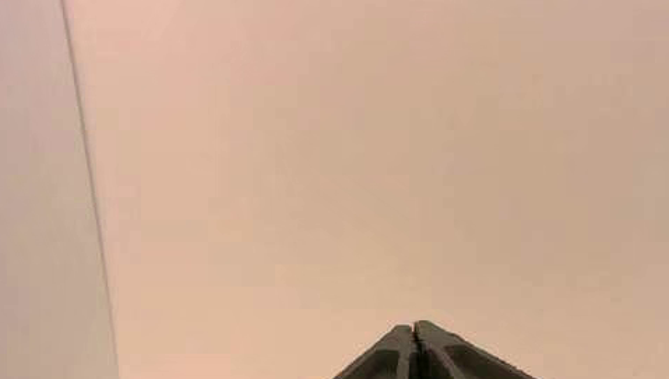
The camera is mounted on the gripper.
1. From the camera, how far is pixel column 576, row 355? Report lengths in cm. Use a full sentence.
The camera is separated from pixel column 576, row 355 by 63.8cm.
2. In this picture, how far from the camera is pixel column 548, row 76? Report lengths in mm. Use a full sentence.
Along the camera's viewing axis, pixel column 548, row 76 is 556mm out.
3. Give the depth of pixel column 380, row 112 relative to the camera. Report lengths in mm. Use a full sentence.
Pixel column 380, row 112 appears at a camera distance of 576mm.
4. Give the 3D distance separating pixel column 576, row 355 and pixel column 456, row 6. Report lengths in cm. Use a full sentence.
The estimated distance from pixel column 456, row 6 to pixel column 576, row 355 is 39.0cm.
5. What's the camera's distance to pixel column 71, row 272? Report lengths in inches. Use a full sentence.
Along the camera's viewing axis, pixel column 71, row 272 is 23.0in out.
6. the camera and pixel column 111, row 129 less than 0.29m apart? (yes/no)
no
